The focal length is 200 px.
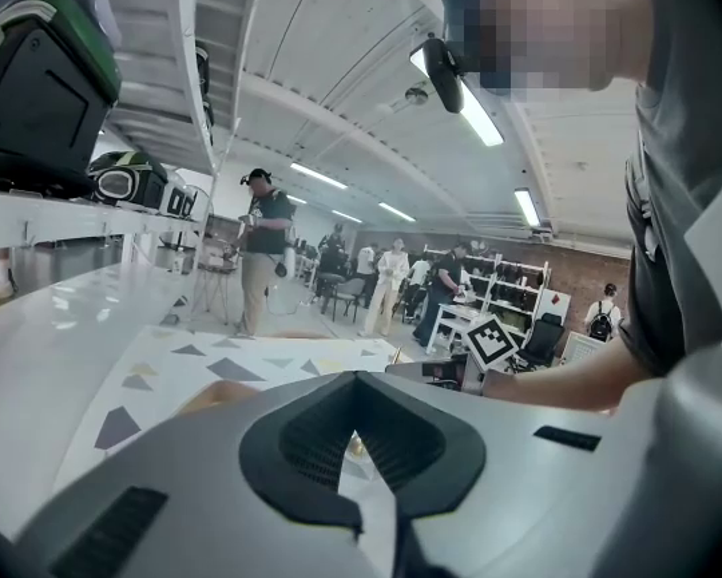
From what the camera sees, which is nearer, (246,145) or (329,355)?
(329,355)

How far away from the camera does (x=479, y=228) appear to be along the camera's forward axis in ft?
13.588

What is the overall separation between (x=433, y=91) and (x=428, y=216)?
3329 mm

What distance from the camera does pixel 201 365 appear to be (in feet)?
1.141

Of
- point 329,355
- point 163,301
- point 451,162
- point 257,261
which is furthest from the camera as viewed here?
point 451,162

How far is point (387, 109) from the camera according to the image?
1549 millimetres

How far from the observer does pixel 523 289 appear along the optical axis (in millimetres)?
3311

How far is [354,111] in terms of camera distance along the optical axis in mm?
2038

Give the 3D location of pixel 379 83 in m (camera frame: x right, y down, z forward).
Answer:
(0.220, -2.134, 1.495)

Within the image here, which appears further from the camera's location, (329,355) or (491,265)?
(491,265)

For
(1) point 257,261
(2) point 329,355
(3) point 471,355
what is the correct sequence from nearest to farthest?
(3) point 471,355 → (2) point 329,355 → (1) point 257,261

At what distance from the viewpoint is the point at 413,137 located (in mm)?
2319

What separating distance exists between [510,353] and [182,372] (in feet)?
1.867

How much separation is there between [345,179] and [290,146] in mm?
1557

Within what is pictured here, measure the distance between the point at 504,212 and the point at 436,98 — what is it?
3.171 meters

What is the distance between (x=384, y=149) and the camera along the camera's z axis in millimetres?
2684

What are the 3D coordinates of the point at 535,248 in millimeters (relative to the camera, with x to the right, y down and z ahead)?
(3488, -731, 3281)

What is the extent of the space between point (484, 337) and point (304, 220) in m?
5.123

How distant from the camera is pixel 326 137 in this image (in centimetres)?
276.0

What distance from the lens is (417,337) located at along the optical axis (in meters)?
3.320

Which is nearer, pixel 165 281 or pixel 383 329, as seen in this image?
pixel 165 281

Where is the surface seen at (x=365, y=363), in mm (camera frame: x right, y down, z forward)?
(15, 230, 610)

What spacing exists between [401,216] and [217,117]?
4.389m
